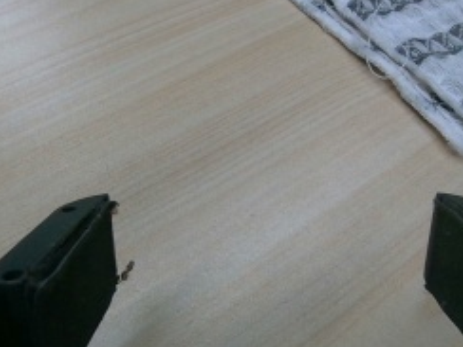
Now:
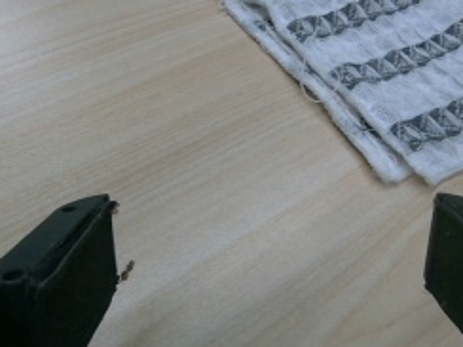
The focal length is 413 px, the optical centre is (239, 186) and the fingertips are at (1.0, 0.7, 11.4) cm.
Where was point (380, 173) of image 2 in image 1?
[456, 147]
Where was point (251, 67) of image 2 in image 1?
[314, 47]
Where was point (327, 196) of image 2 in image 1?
[404, 170]
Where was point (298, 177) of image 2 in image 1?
[374, 153]
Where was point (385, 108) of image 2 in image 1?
[456, 82]
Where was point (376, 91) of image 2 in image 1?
[445, 65]
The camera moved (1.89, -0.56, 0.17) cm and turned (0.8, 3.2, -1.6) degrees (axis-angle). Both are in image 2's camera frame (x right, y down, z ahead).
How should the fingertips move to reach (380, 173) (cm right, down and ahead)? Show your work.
Match in image 1: (456, 147)
Lens distortion: small
Without the rotation = (456, 147) rotated by (-0.8, -3.2, 1.6) degrees = (428, 159)
Disparity in x = 428 - 380 = 48 px
Pixels from centre = 428 - 239 = 189 px
Depth = (focal length * move right - pixels from centre * move ahead) / disparity = (413 * 1.89 - 189 * 0.17) / 48 = (780.57 - 32.13) / 48 = 748.44 / 48 = 15.6 cm
Right of the camera = (x - centre x) * depth / focal length = (380 - 239) * 15.6 / 413 = 5.3 cm
Down from the camera = (y - centre y) * depth / focal length = (173 - 186) * 15.6 / 413 = -0.5 cm
From the fingertips = (right, down, depth) - fingertips = (5.3, -0.5, 15.6) - (1.0, 0.7, 11.4) = (4.3, -1.2, 4.2) cm
Is that point where the fingertips would close? no
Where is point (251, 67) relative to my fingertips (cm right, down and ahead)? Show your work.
Match in image 1: (314, 47)
Lens distortion: small
Without the rotation = (314, 47) rotated by (-0.8, -3.2, 1.6) degrees = (294, 56)
Disparity in x = 294 - 251 = 43 px
Pixels from centre = 294 - 239 = 55 px
Depth = (focal length * move right - pixels from centre * move ahead) / disparity = (413 * 1.89 - 55 * 0.17) / 43 = (780.57 - 9.35) / 43 = 771.22 / 43 = 17.9 cm
Right of the camera = (x - centre x) * depth / focal length = (251 - 239) * 17.9 / 413 = 0.5 cm
Down from the camera = (y - centre y) * depth / focal length = (67 - 186) * 17.9 / 413 = -5.2 cm
From the fingertips = (right, down, depth) - fingertips = (0.5, -5.2, 17.9) - (1.0, 0.7, 11.4) = (-0.5, -5.9, 6.5) cm
Is that point where the fingertips would close? no
